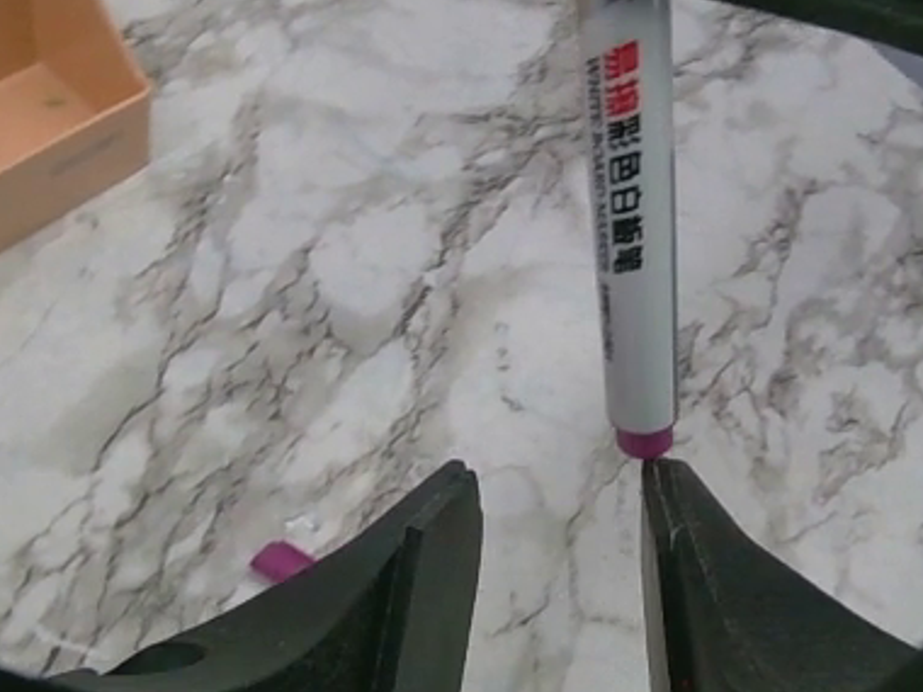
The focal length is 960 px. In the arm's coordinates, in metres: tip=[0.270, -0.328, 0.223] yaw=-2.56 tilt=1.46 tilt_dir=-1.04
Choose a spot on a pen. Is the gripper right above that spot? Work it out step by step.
Pen: at (625, 15)
Where the gripper would land: (558, 480)
Offset right in the picture ≈ -0.019 m (measured in the arm's xy plane; from this camera angle, the point appears right of the landing spot)
Offset up in the picture ≈ 0.017 m
Picture right, in the arm's axes = (cos(yaw), sin(yaw)) = (cos(-2.56), sin(-2.56)) = (-0.836, -0.549)
Picture up, in the arm's axes = (-sin(yaw), cos(yaw)) = (0.549, -0.836)
Move = offset right × picture right + offset up × picture up = -0.019 × (-0.836, -0.549) + 0.017 × (0.549, -0.836) = (0.025, -0.004) m
Goal = tip + move = (0.270, -0.328) + (0.025, -0.004) = (0.295, -0.332) m
Length of the move = √(0.025² + (-0.004)²) = 0.025 m
Lined up (within 0.02 m)? 0.025 ≥ 0.02, so no
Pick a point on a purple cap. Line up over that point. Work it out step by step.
Purple cap: at (635, 445)
Where the gripper would land: (558, 480)
Offset right in the picture ≈ 0.006 m
Offset up in the picture ≈ 0.000 m
Picture right, in the arm's axes = (cos(yaw), sin(yaw)) = (cos(-2.56), sin(-2.56)) = (-0.836, -0.549)
Picture up, in the arm's axes = (-sin(yaw), cos(yaw)) = (0.549, -0.836)
Move = offset right × picture right + offset up × picture up = 0.006 × (-0.836, -0.549) + 0.000 × (0.549, -0.836) = (-0.005, -0.003) m
Goal = tip + move = (0.270, -0.328) + (-0.005, -0.003) = (0.265, -0.331) m
Length of the move = √((-0.005)² + (-0.003)²) = 0.006 m
Lined up before the move (within 0.02 m)? 0.006 < 0.02, so yes
